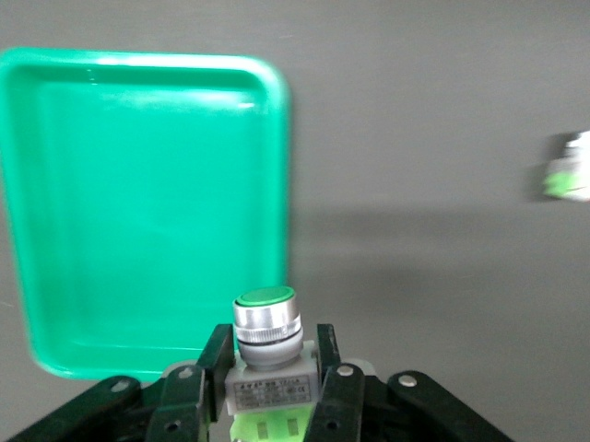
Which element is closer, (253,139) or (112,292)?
(253,139)

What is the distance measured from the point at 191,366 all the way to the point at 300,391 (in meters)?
0.045

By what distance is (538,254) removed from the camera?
0.380m

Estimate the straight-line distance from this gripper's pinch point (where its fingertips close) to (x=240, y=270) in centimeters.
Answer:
22.7

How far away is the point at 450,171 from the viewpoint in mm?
359

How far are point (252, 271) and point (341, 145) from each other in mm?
161

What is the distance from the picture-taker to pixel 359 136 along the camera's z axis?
0.351 metres

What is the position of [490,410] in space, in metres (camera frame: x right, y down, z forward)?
(0.234, 0.225, 0.429)

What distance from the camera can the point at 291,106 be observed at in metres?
0.345

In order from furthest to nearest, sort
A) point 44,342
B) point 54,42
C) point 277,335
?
point 44,342, point 54,42, point 277,335

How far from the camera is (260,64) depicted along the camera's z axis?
310 millimetres

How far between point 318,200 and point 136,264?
0.208 meters

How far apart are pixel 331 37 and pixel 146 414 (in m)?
0.330

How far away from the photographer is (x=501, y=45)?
329mm

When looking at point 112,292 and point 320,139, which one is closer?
point 320,139

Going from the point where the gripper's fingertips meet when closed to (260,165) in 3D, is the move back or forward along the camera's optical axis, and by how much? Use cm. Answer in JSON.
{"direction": "forward", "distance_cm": 19.1}

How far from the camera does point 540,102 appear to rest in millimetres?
342

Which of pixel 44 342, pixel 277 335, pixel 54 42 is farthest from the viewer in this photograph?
pixel 44 342

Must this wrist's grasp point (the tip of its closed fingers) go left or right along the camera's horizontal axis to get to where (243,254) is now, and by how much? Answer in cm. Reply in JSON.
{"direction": "left", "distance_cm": 4.7}

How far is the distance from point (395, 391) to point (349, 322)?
0.994ft

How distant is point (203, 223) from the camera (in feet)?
1.223

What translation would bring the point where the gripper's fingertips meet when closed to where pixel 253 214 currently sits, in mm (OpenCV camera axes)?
(-35, -73, 204)

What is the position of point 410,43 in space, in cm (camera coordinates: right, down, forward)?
(10.5, -16.9, 33.0)

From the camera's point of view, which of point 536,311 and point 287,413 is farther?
point 536,311

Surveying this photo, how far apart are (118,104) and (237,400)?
1.036 ft

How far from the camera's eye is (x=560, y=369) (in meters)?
0.414

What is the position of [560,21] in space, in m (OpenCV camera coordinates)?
(0.239, -0.186, 0.324)
